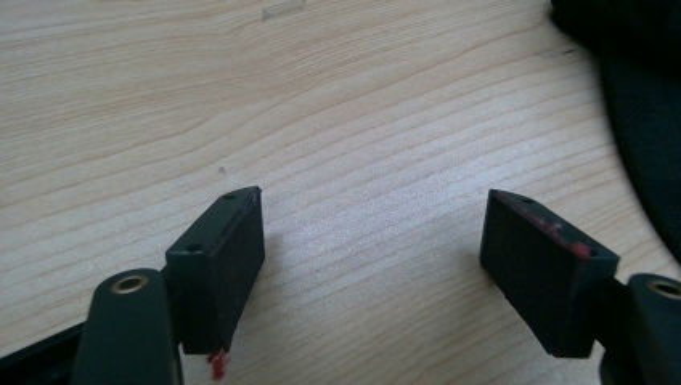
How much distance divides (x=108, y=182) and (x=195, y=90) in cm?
4.9

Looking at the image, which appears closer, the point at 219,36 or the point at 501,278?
the point at 501,278

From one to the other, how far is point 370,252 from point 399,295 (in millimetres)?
16

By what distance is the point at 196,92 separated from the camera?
0.467ft

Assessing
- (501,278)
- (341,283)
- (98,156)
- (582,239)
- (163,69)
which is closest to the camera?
(582,239)

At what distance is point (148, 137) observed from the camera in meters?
0.131

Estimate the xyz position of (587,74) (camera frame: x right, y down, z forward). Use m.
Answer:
(0.105, -0.051, 0.148)

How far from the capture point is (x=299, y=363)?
0.096 m

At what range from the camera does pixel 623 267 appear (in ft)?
0.354

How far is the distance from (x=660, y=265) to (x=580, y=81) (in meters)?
0.080

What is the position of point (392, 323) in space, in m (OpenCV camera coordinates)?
(0.015, 0.038, 0.101)

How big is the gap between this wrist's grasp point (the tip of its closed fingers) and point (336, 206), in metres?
0.012

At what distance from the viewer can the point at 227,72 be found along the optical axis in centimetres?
14.8

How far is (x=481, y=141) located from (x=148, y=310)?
119mm

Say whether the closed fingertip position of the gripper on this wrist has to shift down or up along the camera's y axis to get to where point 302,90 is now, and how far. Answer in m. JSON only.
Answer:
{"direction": "up", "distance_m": 0.049}

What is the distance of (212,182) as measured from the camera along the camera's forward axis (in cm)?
12.2

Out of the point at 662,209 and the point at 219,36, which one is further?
the point at 219,36

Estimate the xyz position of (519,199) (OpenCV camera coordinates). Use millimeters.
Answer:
(43, 2, 84)

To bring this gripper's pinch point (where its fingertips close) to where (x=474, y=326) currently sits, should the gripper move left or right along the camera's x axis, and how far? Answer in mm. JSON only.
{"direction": "right", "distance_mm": 29}

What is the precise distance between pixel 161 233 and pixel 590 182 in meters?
0.148

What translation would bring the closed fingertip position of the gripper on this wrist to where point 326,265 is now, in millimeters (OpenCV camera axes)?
(-14, 15, -4)

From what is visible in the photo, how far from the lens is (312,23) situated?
163 millimetres

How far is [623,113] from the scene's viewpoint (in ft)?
0.440

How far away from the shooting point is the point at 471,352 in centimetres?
9.7

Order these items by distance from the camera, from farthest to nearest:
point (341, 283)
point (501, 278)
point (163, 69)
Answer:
point (163, 69) > point (341, 283) > point (501, 278)

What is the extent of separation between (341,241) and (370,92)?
0.065 metres

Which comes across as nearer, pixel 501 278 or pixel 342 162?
pixel 501 278
